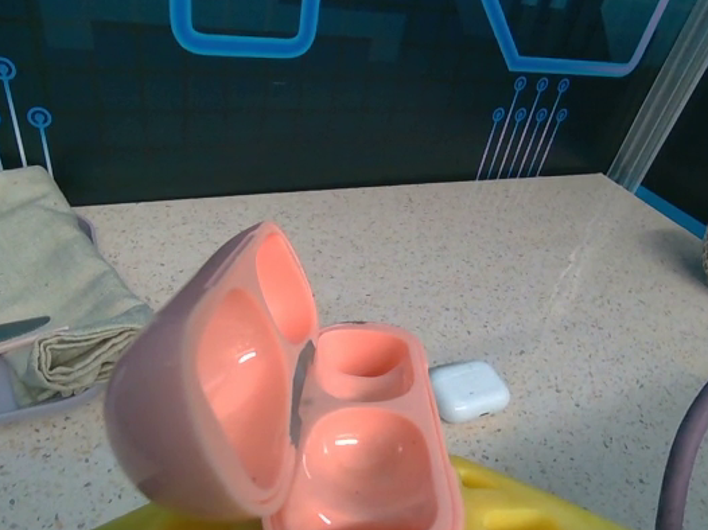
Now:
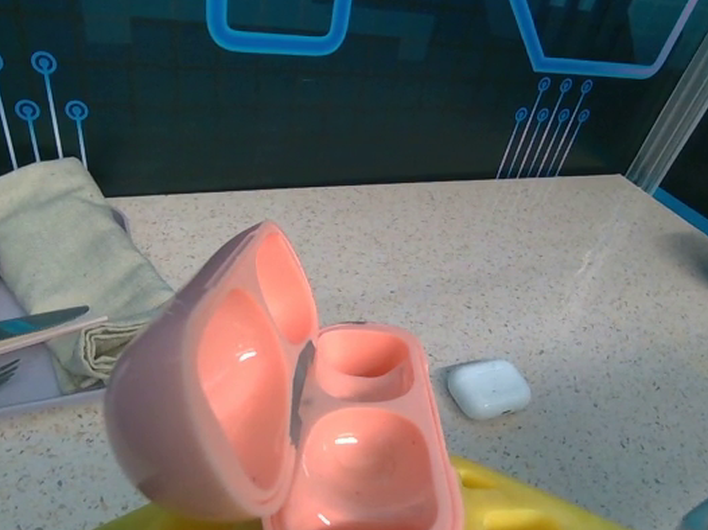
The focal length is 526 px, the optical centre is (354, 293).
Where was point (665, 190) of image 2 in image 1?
[647, 188]
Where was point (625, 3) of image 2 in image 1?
[597, 1]
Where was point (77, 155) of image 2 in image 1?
[42, 163]
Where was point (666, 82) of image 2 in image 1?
[643, 80]
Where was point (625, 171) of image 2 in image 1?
[606, 170]
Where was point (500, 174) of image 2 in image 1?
[479, 175]
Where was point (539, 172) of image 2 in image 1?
[519, 173]
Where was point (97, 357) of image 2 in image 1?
[53, 368]
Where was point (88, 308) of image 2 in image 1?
[48, 318]
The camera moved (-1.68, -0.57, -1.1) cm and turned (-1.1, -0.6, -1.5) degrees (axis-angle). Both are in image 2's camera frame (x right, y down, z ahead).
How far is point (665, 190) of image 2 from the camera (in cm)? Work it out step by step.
In image 1: (647, 188)
Lens distortion: small
Without the rotation = (647, 188) rotated by (1.1, 0.6, 1.5) degrees = (658, 185)
Disparity in x = 658 - 665 = -7 px, too small to triangulate
Depth: about 80.7 cm
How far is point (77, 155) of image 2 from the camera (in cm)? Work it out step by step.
In image 1: (42, 163)
Lens distortion: small
Without the rotation = (42, 163) rotated by (1.1, 0.6, 1.5) degrees = (51, 145)
Disparity in x = 51 - 77 = -26 px
Pixels from centre = 51 - 354 = -303 px
Depth = (focal length * move right - pixels from centre * move ahead) / disparity = (526 * (-1.68) - (-303) * (-1.1)) / (-26) = (-883.68 - 333.3) / (-26) = -1216.98 / (-26) = 46.8 cm
